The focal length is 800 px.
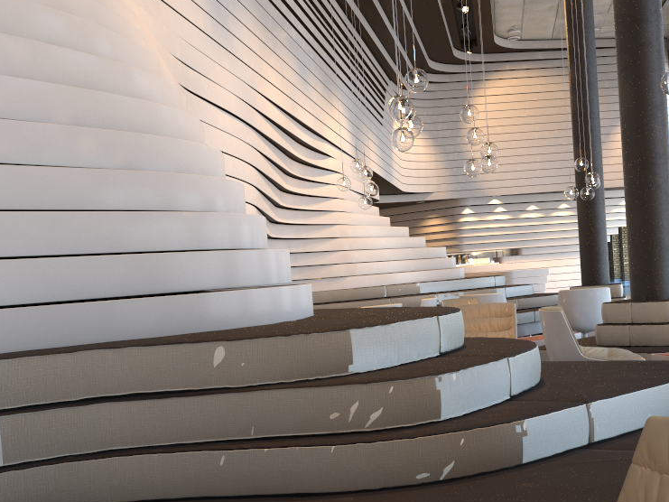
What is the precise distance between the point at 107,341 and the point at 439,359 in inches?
51.6

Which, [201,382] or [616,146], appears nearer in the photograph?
[201,382]

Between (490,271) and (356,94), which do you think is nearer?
(356,94)

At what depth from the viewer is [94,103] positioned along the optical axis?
348 cm

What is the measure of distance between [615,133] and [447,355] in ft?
55.8

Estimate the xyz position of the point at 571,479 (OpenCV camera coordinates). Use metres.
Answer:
(0.79, 0.76, 2.58)

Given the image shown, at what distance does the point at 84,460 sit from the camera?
267 centimetres

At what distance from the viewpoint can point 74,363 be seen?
9.03 ft

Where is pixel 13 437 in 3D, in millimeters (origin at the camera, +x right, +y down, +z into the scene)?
(-1063, 618, 2619)

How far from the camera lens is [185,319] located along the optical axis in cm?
322

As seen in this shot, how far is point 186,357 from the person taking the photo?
2798mm

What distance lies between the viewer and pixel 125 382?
278 cm

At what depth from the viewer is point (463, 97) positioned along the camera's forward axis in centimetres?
1888

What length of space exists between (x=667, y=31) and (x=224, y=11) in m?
14.8

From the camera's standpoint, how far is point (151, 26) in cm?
528

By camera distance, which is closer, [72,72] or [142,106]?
[72,72]

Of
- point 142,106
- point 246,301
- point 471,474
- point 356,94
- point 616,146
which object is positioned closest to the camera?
point 471,474

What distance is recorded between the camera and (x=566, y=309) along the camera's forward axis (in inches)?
347

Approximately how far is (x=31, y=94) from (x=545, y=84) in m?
17.1

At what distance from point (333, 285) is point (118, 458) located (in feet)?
27.2

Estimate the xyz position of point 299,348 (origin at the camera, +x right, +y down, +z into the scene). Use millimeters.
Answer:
(-126, 348, 2837)

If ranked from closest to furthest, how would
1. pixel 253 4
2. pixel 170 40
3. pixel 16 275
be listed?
pixel 16 275 < pixel 170 40 < pixel 253 4

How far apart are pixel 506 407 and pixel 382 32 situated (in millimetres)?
12448
